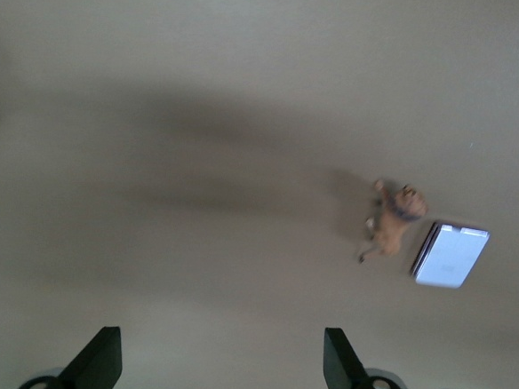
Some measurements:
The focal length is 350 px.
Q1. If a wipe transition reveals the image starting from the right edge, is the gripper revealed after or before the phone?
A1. after

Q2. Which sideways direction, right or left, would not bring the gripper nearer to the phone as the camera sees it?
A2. left

